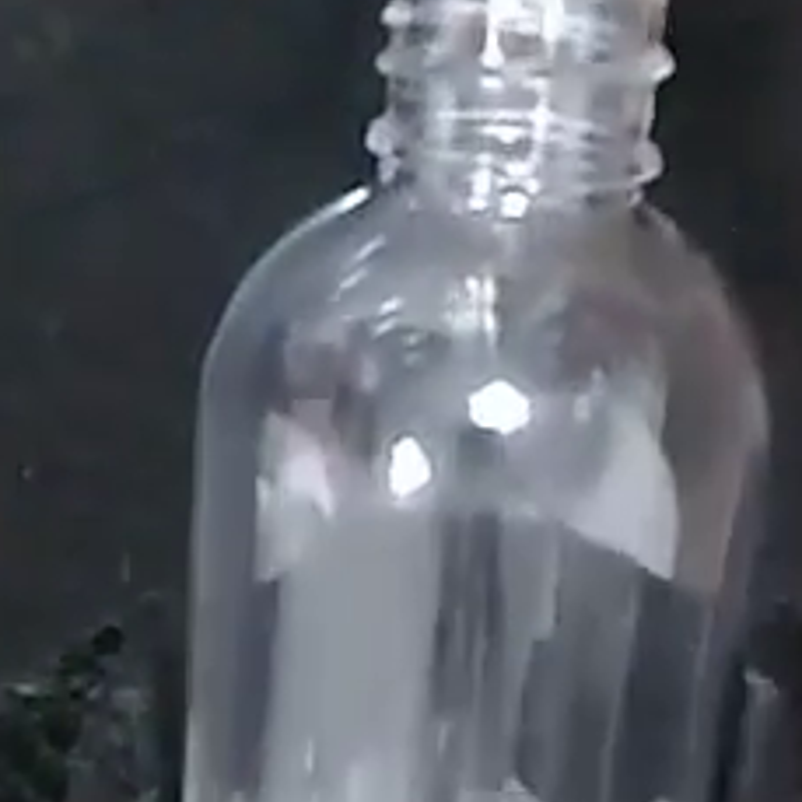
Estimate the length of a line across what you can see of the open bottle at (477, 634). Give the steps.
Real size ≈ 4.0 cm
Endpoints: (191, 620), (740, 647)
Size in pixels = √((740 − 191)² + (647 − 620)²) = 550 px
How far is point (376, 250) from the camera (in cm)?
10.6
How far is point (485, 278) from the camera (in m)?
0.103
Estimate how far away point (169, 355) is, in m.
0.140
